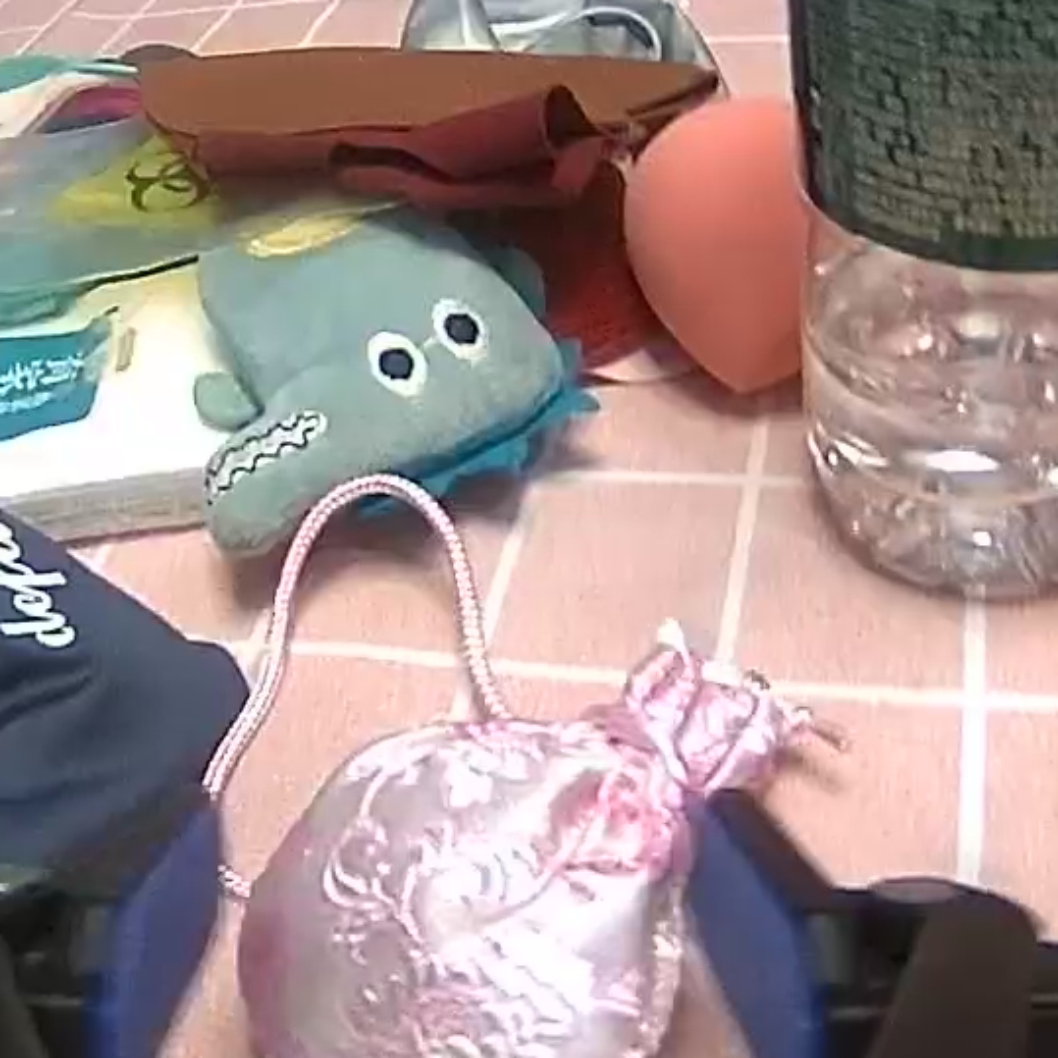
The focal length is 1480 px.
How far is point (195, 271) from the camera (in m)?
0.296
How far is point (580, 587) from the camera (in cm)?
24.1
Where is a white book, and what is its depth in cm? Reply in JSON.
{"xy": [65, 424], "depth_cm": 27.4}
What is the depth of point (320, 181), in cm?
27.0
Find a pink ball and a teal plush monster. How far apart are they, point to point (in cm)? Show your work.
Pink ball: pixel (719, 228), depth: about 25.1 cm
Teal plush monster: pixel (381, 344), depth: about 24.9 cm
Gap in the image plane: about 6.2 cm
Depth gap = 25.1 - 24.9 = 0.2 cm
Distance = sqrt(gap in the image plane^2 + depth gap^2) = sqrt(6.2^2 + 0.2^2) = 6.2 cm
